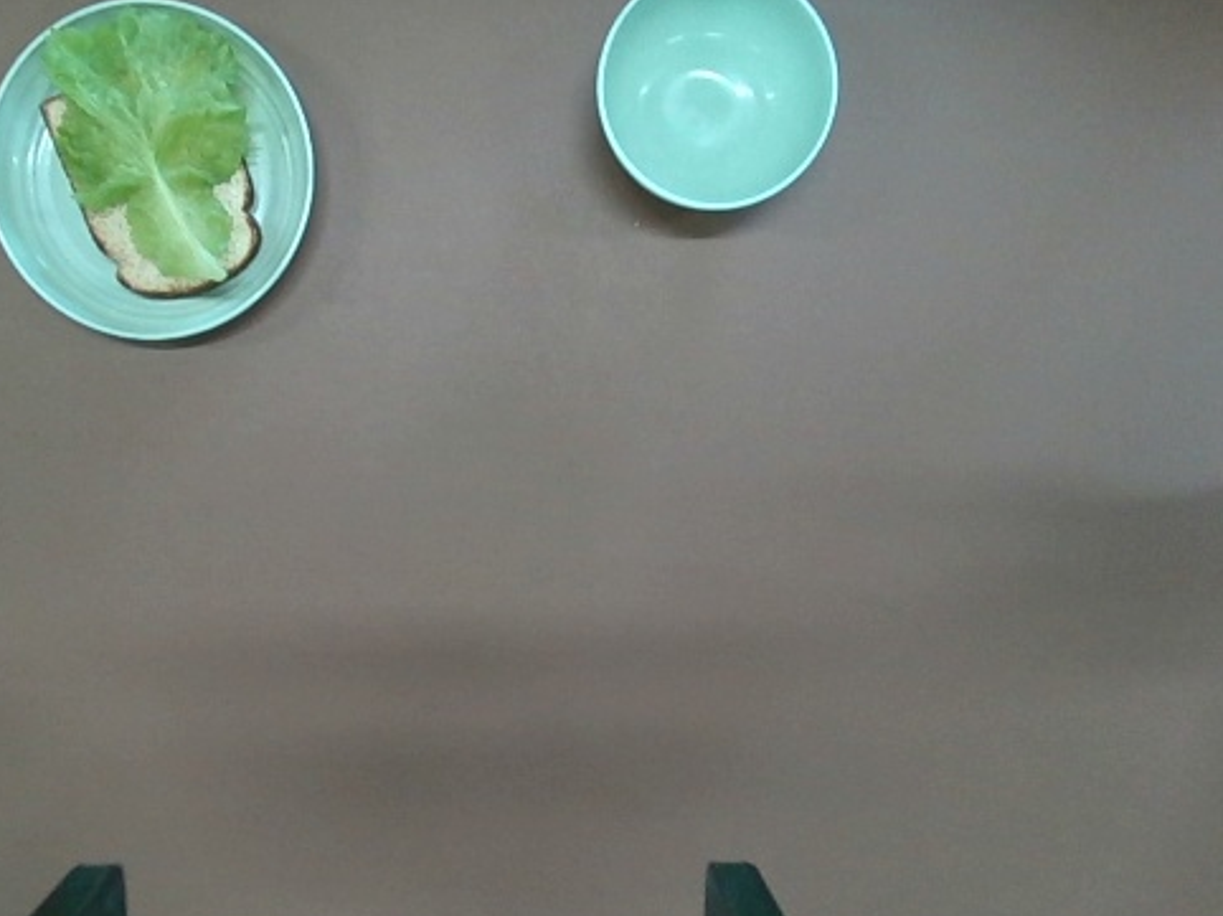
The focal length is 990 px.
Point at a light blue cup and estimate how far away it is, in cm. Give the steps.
Position in the image: (716, 72)
Edges: (597, 86), (836, 86)
Apparent size = 836 - 597 = 239 px
Actual size ≈ 13.5 cm
Depth = focal length · actual size / apparent size = 990 · 13.5 / 239 = 55.9 cm
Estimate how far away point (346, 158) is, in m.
0.61
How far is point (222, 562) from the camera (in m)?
0.63
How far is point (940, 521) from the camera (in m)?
0.62
